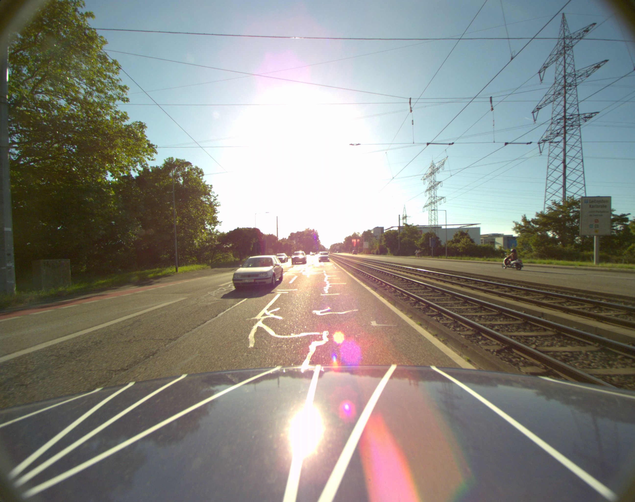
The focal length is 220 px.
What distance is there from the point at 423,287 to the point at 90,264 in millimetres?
24636

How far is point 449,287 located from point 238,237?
3046 centimetres

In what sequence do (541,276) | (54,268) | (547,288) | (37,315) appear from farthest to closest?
(541,276)
(54,268)
(547,288)
(37,315)

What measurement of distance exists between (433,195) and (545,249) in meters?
56.9

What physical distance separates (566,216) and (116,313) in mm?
46121

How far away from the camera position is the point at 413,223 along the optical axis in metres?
59.5

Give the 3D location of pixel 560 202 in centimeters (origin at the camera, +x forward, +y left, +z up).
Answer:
(3084, -3341, 703)

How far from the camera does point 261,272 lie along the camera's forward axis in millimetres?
9539

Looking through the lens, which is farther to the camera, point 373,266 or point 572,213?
point 572,213

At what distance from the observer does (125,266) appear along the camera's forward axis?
21822 mm

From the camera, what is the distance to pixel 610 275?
12.6m

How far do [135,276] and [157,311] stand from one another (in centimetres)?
1185

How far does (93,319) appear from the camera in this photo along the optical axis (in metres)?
6.28

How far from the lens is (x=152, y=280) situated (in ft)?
48.6

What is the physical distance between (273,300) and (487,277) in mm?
10791

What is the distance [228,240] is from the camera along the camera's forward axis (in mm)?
33936

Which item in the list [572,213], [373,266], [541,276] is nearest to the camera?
[541,276]

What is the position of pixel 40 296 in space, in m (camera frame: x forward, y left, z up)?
(9.65, 12.06, -1.85)

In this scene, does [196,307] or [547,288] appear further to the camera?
[547,288]

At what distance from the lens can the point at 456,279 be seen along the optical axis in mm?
12353

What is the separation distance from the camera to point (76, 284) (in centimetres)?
1269

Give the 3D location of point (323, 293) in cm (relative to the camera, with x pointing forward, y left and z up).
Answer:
(872, -17, -157)
